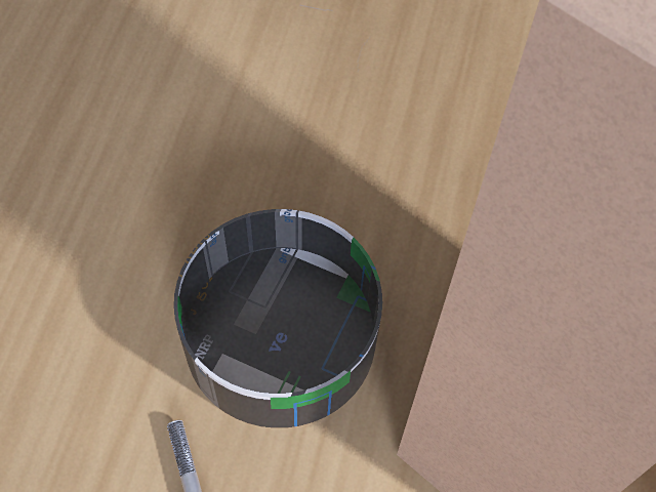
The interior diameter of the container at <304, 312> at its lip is 59mm.
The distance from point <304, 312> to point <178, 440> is 56mm.
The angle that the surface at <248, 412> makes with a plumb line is 0 degrees.
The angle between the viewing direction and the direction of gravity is 29 degrees.
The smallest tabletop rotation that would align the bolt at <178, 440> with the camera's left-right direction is 71 degrees.
